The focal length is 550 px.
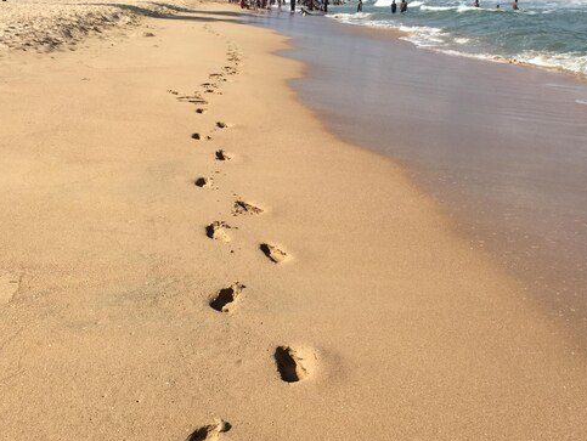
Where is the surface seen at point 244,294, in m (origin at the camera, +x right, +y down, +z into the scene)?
(-0.23, 0.36, 2.63)

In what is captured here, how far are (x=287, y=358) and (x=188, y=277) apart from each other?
2.36 feet

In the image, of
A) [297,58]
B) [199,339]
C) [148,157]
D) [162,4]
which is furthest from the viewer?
[162,4]

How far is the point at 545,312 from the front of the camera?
2717mm

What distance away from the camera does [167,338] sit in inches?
87.6

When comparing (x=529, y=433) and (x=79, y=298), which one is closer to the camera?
(x=529, y=433)

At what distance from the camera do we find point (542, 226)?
3.68m

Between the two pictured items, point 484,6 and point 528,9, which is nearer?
point 528,9

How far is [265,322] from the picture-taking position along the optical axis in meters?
2.43

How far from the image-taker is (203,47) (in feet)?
41.0

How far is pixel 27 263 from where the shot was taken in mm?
2651

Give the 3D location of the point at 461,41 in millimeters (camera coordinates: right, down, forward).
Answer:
(5196, -5536, 17557)

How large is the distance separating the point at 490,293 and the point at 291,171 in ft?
6.86

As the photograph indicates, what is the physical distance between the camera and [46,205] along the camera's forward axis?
10.8 feet

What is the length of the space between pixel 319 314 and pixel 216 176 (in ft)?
6.39

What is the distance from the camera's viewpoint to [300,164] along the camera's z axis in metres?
4.73

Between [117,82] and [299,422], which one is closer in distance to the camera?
[299,422]

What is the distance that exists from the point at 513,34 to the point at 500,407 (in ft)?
59.2

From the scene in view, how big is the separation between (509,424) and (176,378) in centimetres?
121

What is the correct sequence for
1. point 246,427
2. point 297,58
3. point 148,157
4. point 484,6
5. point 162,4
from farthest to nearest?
point 484,6, point 162,4, point 297,58, point 148,157, point 246,427

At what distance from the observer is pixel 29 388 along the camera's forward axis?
6.14 feet

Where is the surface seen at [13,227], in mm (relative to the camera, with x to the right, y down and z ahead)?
(-1531, 40, 2963)

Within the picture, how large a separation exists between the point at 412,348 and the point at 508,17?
24654 millimetres
